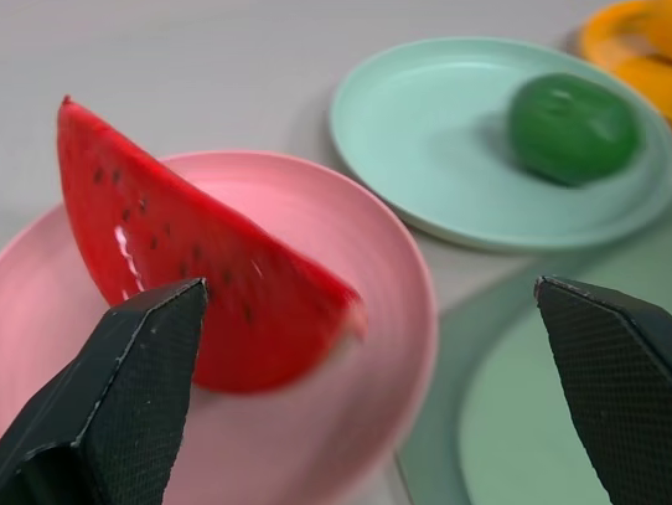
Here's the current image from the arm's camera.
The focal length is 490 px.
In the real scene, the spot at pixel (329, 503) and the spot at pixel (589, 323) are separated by 11.6 cm, point to point.
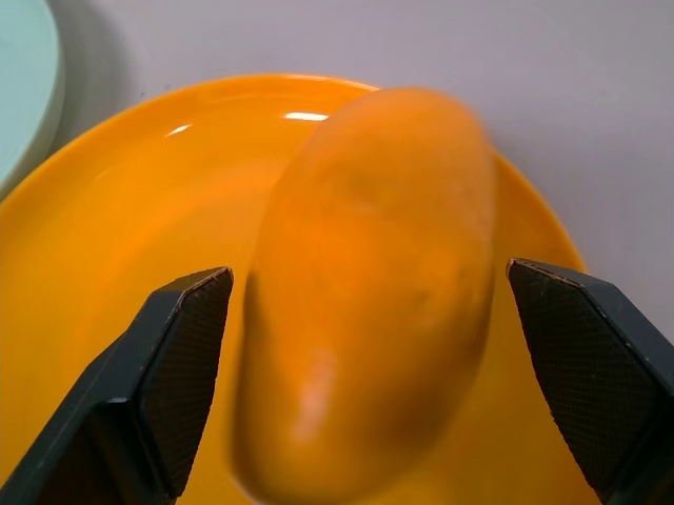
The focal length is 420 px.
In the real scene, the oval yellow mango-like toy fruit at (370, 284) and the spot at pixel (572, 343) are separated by 3.9 cm, point to point.
